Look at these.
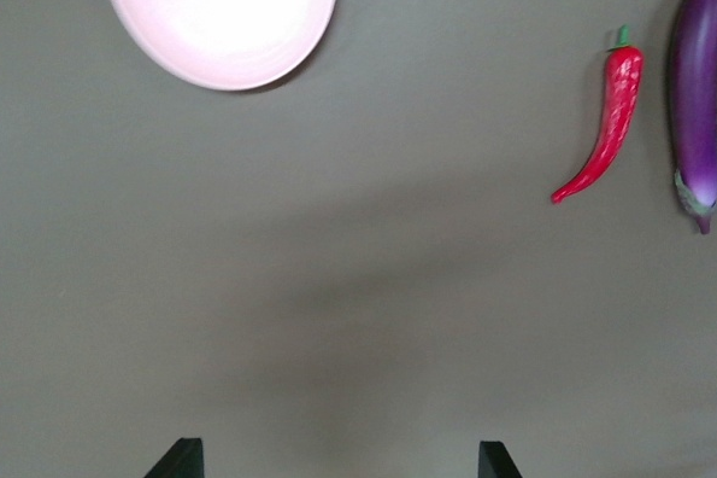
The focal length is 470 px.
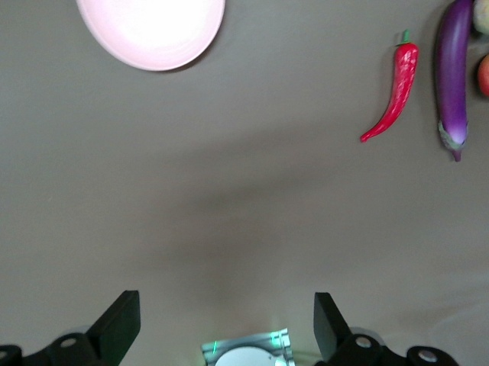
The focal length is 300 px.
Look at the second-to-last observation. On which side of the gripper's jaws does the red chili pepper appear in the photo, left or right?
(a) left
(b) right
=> b
